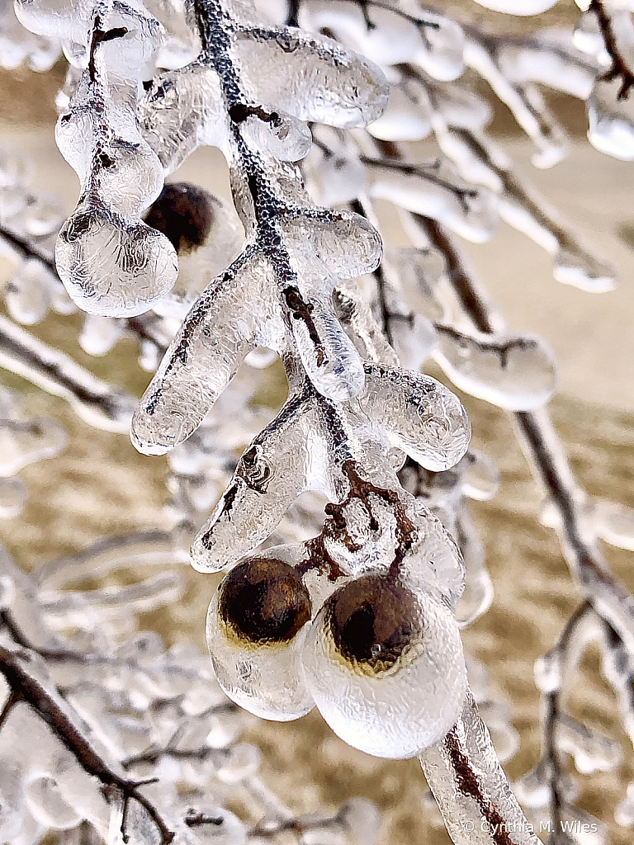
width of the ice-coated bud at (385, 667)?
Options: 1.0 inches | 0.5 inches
0.5 inches
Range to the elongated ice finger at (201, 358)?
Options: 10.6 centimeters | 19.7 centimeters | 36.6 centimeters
10.6 centimeters
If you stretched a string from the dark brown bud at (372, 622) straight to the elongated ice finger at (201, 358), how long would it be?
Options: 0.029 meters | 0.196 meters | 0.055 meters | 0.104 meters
0.029 meters
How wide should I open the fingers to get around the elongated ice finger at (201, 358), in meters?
0.006 meters
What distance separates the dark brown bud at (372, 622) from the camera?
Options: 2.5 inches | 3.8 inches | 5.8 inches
3.8 inches
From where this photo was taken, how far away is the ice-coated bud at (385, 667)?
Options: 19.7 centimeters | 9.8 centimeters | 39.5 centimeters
9.8 centimeters
